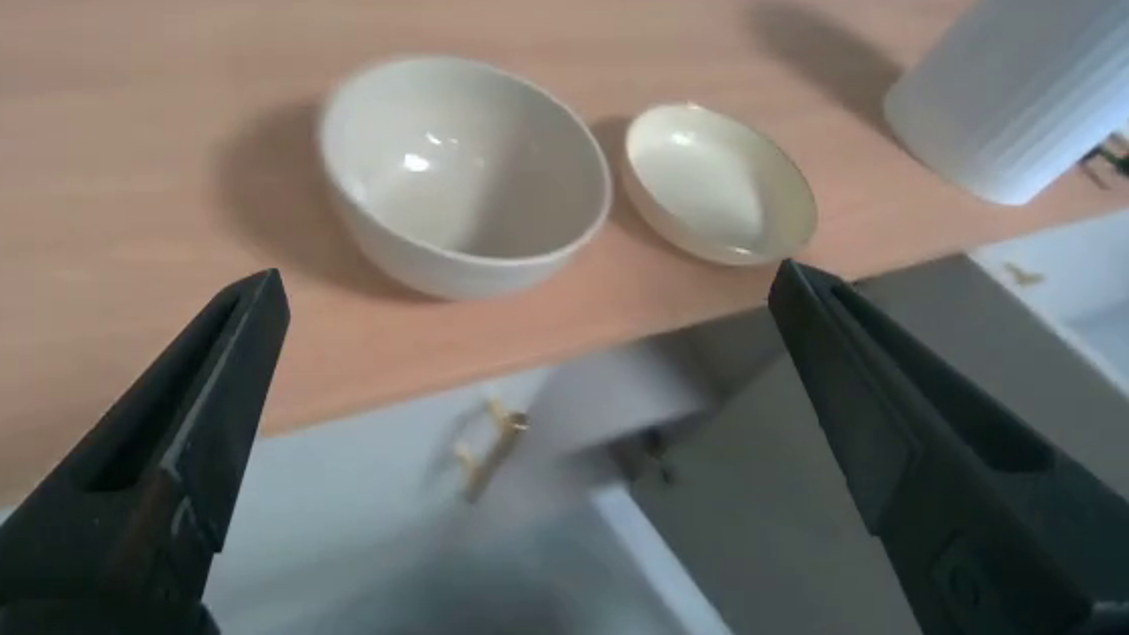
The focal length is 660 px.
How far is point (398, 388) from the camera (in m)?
0.296
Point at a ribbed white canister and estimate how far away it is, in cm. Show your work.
Location: (1029, 57)
Edge pixels: (974, 8), (1111, 133)
Size in the image = √((1111 - 974)² + (133 - 8)²) = 185 px
True size ≈ 13.4 cm
Distance from the camera = focal length × true size / size in the image = 660 × 13.4 / 185 = 47.8 cm
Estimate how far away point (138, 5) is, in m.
0.416
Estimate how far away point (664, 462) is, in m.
0.938
